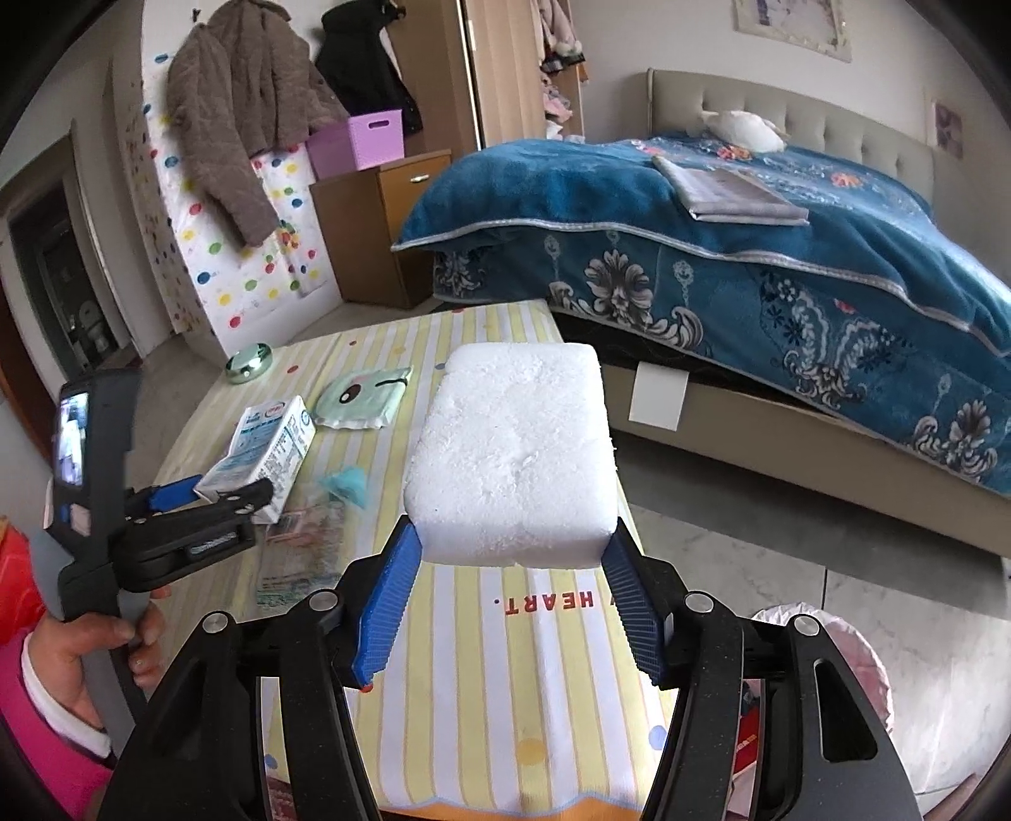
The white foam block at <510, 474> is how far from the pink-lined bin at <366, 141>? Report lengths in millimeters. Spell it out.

One thousand five hundred six millimetres

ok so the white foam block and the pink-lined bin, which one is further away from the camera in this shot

The pink-lined bin

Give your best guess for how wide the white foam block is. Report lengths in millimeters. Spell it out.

Sixty-six millimetres

